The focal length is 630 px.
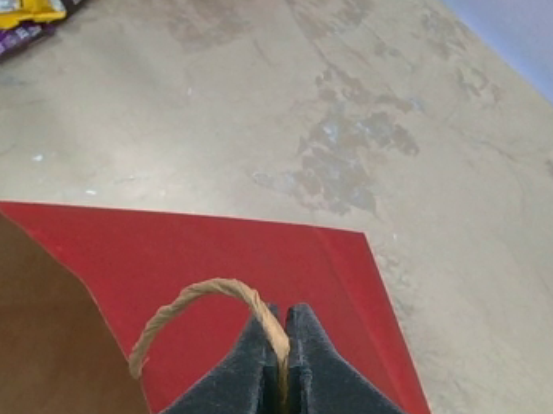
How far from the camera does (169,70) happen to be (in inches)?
23.76

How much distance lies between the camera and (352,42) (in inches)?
26.39

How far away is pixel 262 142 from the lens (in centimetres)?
58.4

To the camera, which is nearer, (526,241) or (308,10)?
(526,241)

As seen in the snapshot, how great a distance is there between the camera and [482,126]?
2.127 feet

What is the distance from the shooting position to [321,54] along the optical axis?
0.652 metres

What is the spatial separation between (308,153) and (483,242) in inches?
7.21

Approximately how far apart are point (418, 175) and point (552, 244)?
145 mm

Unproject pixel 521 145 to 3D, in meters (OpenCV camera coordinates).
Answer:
(0.254, -0.063, 0.647)

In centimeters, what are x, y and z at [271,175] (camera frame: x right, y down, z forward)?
(-0.4, -2.7, 56.8)

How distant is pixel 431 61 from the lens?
2.231 feet

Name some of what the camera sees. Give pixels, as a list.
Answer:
- bag [184, 249]

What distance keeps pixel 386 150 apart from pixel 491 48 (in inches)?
8.21

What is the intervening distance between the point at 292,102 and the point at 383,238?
16.1 centimetres

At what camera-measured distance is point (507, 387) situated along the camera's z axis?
1.675 ft

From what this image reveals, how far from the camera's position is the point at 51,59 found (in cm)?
58.4

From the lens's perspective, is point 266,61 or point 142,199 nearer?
point 142,199

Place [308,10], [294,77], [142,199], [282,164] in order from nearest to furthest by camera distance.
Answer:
[142,199], [282,164], [294,77], [308,10]
